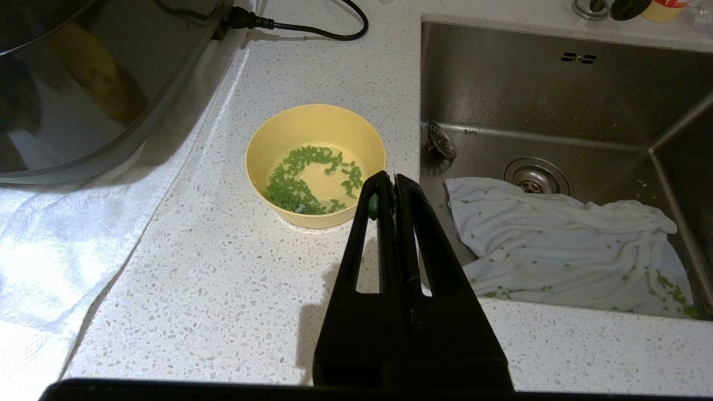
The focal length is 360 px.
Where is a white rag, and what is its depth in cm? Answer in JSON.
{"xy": [562, 245], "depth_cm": 51.1}
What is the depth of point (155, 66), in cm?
25.5
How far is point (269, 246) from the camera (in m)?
0.298
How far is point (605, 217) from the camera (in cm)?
53.4
